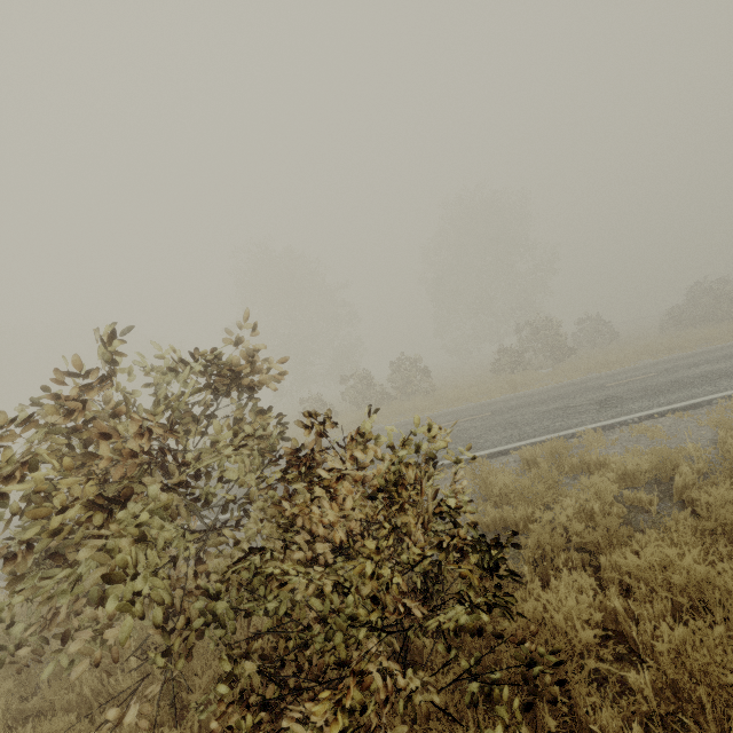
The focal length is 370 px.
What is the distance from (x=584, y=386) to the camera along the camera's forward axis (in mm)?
13172

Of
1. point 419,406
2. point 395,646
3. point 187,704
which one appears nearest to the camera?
point 395,646

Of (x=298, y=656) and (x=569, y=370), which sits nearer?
(x=298, y=656)

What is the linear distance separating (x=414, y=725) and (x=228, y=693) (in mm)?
1105

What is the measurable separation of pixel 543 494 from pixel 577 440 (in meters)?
3.16

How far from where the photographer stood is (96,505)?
2891mm

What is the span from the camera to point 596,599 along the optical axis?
11.5 feet

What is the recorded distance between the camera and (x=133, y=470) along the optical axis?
3246 millimetres

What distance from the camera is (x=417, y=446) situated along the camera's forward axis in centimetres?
262

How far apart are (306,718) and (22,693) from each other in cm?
395

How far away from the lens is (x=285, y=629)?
2471 mm

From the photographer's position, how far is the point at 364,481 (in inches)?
94.9

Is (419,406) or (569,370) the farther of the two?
(569,370)

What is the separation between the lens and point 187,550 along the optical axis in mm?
3227

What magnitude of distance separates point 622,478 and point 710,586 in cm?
280

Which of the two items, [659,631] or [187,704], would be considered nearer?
[659,631]

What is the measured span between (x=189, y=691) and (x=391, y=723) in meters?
2.53

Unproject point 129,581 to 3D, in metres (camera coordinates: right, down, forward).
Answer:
(-1.52, 1.38, 2.36)

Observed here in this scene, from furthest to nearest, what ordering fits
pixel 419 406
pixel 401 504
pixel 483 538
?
pixel 419 406, pixel 483 538, pixel 401 504

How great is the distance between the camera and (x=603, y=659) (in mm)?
3154
